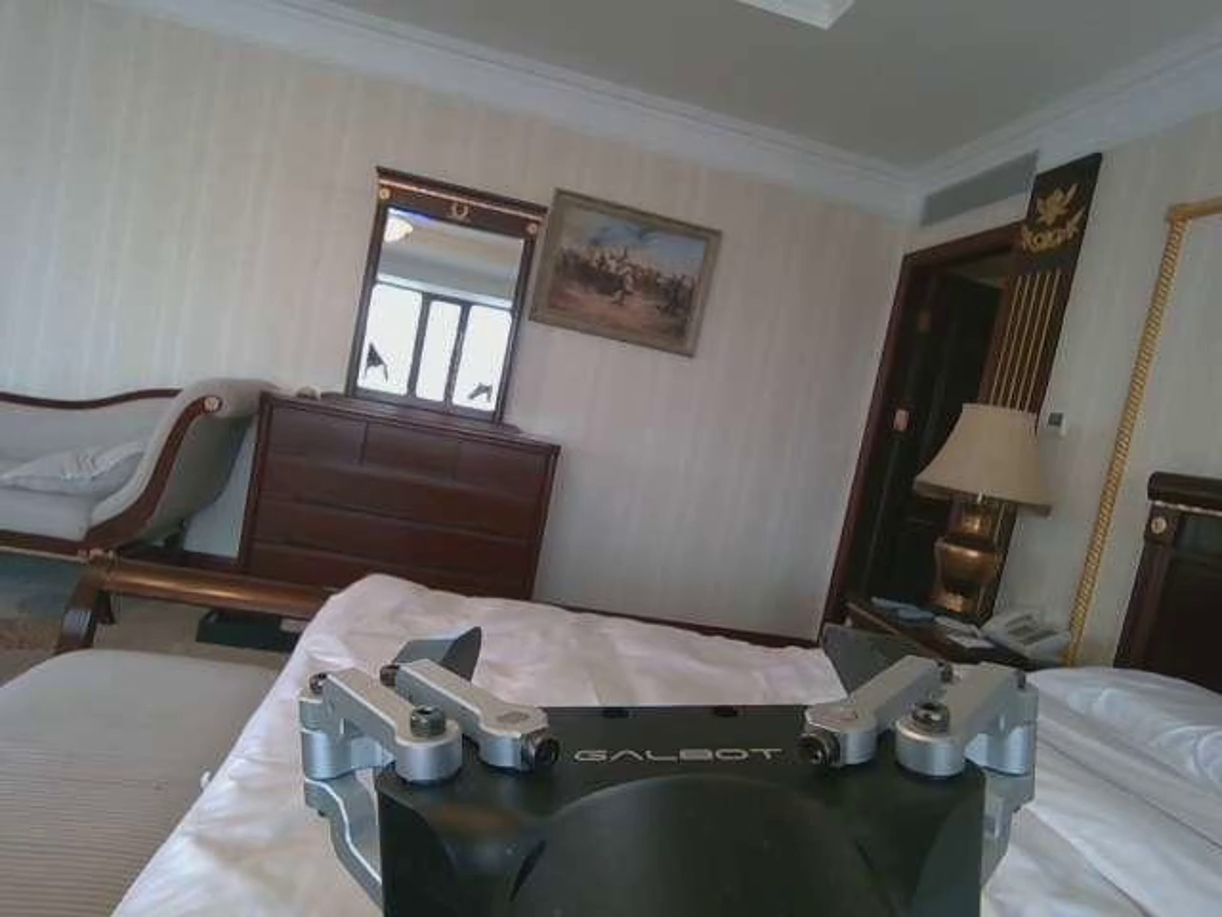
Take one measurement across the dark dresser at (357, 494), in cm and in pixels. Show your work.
True size ≈ 114.6 cm
Edge pixels: (252, 479), (545, 523)
Size in the image = √((545 − 252)² + (523 − 479)²) = 296 px
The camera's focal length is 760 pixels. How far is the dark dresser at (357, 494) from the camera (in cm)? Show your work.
Depth = focal length × true size ÷ size in the image = 760 × 114.6 ÷ 296 = 294.2 cm
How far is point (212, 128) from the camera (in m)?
3.139
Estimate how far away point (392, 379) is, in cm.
335.7
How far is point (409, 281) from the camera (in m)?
3.322
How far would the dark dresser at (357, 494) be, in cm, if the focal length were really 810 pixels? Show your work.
Depth = focal length × true size ÷ size in the image = 810 × 114.6 ÷ 296 = 313.6 cm
